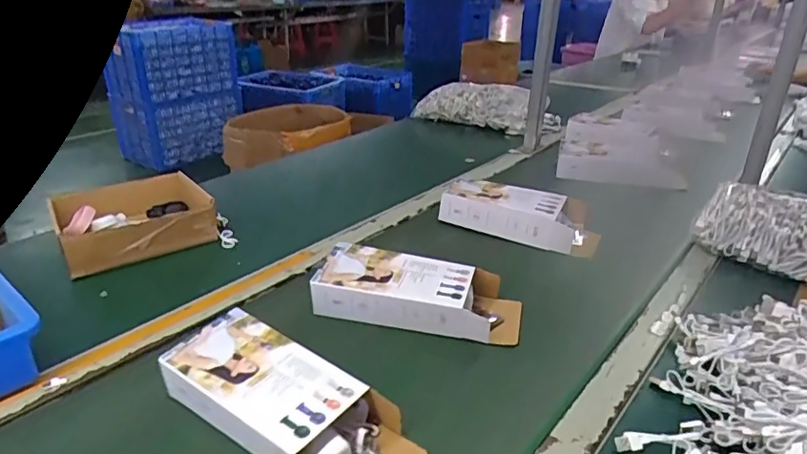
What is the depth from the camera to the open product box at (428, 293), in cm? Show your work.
Edge pixels: (310, 278), (522, 313)
Actual size parallel to the image plane ~ 27.1 cm
Size in the image = sqrt((522 - 310)**2 + (313 - 278)**2) = 215 px
Focal length ~ 540 px
Depth = focal length * actual size / size in the image = 540 * 27.1 / 215 = 68.1 cm
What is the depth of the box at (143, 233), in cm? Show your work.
Edge pixels: (58, 240), (214, 199)
Actual size parallel to the image plane ~ 25.8 cm
Size in the image = sqrt((214 - 58)**2 + (240 - 199)**2) = 161 px
Depth = focal length * actual size / size in the image = 540 * 25.8 / 161 = 86.5 cm
